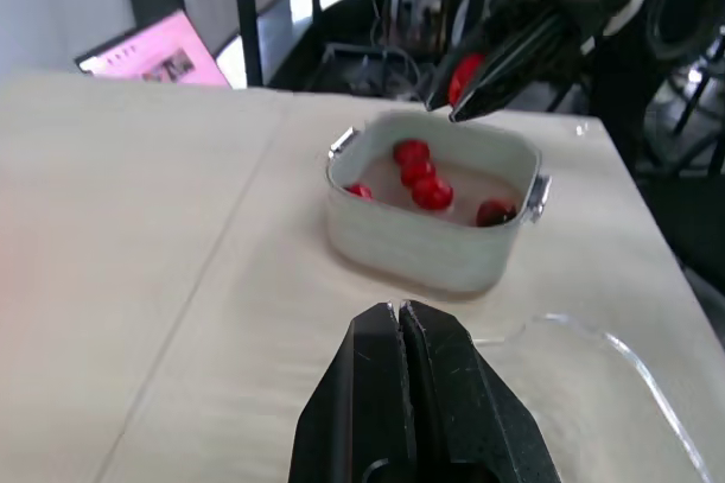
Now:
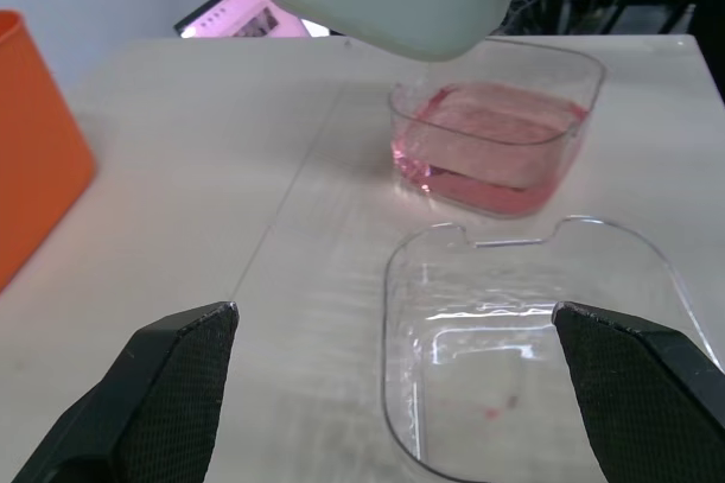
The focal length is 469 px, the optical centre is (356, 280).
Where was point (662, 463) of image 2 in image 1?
on the gripper
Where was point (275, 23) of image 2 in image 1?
[191, 66]
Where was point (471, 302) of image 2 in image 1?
hidden
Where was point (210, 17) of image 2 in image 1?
[118, 53]
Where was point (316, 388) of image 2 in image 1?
out of view
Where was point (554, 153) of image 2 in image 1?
[505, 240]
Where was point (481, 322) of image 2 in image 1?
hidden
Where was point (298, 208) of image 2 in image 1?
[220, 285]
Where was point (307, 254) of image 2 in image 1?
[232, 344]
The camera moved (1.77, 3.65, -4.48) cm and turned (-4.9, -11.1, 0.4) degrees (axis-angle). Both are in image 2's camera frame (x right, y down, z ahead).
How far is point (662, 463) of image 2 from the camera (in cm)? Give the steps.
Match in image 1: it moves with the camera, so can't triangulate
Depth: about 6.8 cm
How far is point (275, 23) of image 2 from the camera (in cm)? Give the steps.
Match in image 1: (191, 66)
Lens distortion: small
Corrected for the turn = (191, 66) rotated by (4.9, 11.1, -0.4) degrees = (281, 28)
Shift in x = 281 - 275 = 6 px, too small to triangulate
Depth: about 99.4 cm
